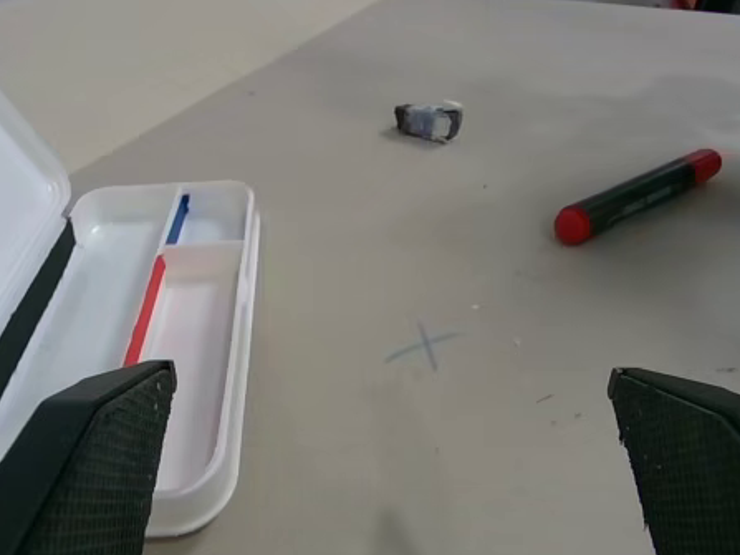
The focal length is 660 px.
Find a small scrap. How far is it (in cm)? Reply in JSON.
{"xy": [429, 121], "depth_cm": 40.7}
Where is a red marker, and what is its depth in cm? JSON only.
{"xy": [588, 217], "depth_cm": 29.9}
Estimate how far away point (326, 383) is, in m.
0.238
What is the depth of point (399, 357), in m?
0.247
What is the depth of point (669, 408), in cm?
8.7
